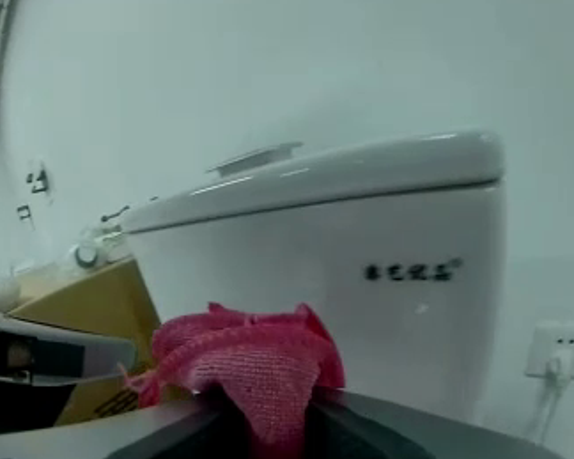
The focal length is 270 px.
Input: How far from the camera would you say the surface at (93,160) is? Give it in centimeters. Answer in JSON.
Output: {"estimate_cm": 76.4}
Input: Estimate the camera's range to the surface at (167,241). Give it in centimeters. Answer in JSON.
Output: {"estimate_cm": 23.8}
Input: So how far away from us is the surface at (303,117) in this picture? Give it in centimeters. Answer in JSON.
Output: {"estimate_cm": 36.4}
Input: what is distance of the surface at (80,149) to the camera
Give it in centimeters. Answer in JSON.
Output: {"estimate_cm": 80.4}
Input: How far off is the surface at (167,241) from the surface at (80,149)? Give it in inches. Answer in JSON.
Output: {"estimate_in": 35.4}
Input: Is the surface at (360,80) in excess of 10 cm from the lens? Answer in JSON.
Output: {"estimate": true}
